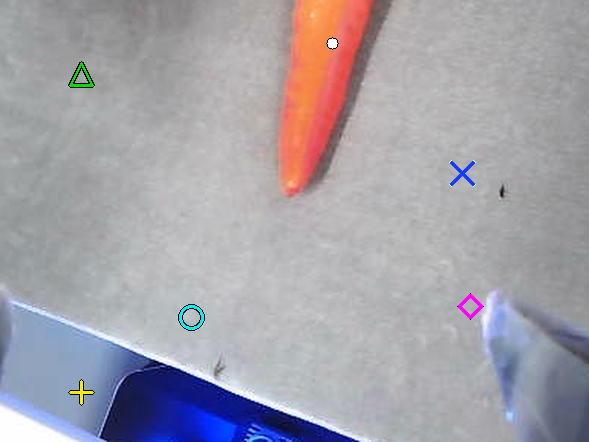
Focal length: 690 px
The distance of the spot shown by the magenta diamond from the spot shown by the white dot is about 141 mm.
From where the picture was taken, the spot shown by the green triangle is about 405 mm away.
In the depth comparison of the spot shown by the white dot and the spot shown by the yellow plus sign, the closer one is the spot shown by the white dot.
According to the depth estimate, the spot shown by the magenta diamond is 326 mm from the camera.
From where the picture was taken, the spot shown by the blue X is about 337 mm away.
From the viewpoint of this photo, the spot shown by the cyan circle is 361 mm away.
